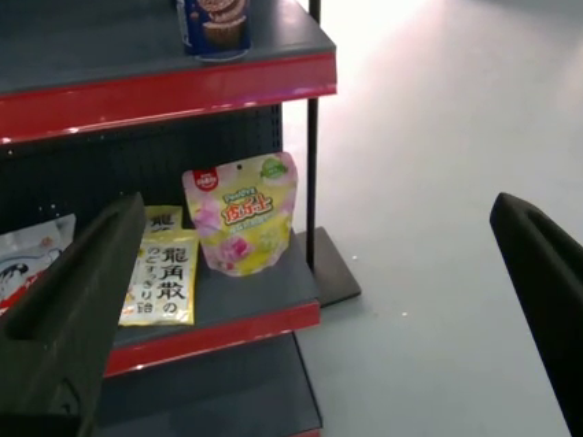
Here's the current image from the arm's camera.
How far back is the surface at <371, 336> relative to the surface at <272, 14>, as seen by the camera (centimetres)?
78.0
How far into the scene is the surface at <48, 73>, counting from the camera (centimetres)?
39.9
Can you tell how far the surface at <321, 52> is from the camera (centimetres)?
43.2
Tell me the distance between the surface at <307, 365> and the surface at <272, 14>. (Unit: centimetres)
94.3
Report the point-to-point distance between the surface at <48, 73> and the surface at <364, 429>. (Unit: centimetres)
102.6
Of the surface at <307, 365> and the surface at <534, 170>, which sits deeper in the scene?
surface at <534, 170>
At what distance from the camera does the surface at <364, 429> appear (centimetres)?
109.4
